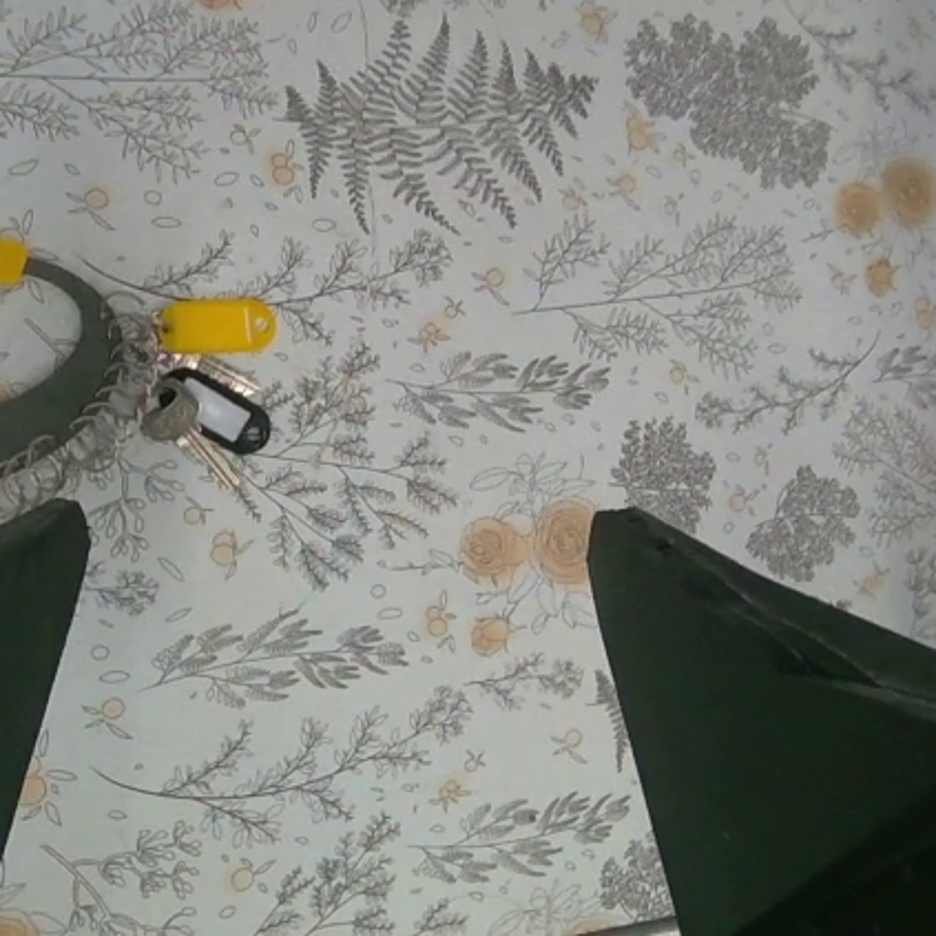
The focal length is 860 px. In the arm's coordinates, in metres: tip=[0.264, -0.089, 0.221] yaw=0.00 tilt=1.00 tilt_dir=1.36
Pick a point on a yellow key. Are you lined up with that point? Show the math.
Yellow key: pixel (209, 326)
Where the gripper would land if it went straight down: (179, 505)
Offset right in the picture ~ 0.010 m
Offset up in the picture ~ 0.072 m
Picture right, in the arm's axes = (cos(yaw), sin(yaw)) = (cos(0.00), sin(0.00)) = (1.000, 0.000)
Picture up, in the arm's axes = (-sin(yaw), cos(yaw)) = (0.000, 1.000)
Move = offset right * picture right + offset up * picture up = 0.010 * (1.000, 0.000) + 0.072 * (0.000, 1.000) = (0.010, 0.072) m
New position = tip + move = (0.264, -0.089) + (0.010, 0.072) = (0.274, -0.017) m
Length of the move = sqrt(0.010**2 + 0.072**2) = 0.073 m
Lined up (within 0.02 m)? 0.073 >= 0.02, so no
